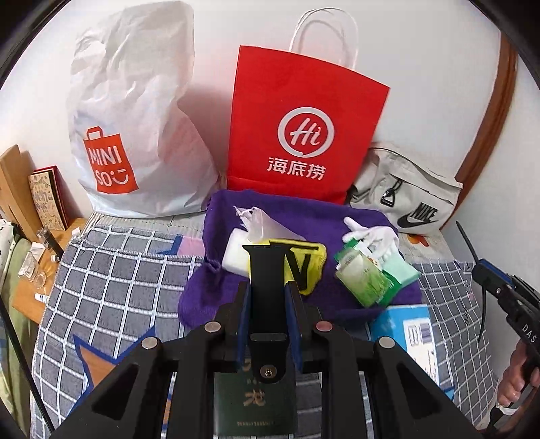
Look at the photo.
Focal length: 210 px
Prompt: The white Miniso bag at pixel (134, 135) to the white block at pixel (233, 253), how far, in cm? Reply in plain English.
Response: A string stretched from the white Miniso bag at pixel (134, 135) to the white block at pixel (233, 253) would measure 18.6 centimeters.

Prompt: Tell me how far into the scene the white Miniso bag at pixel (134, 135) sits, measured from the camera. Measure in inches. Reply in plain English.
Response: From where the picture was taken, the white Miniso bag at pixel (134, 135) is about 7.1 inches away.

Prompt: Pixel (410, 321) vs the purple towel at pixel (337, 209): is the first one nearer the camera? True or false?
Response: True.

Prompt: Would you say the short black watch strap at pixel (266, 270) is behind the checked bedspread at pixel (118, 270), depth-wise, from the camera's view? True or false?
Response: False.

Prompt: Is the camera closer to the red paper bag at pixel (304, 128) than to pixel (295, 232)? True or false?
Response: True.

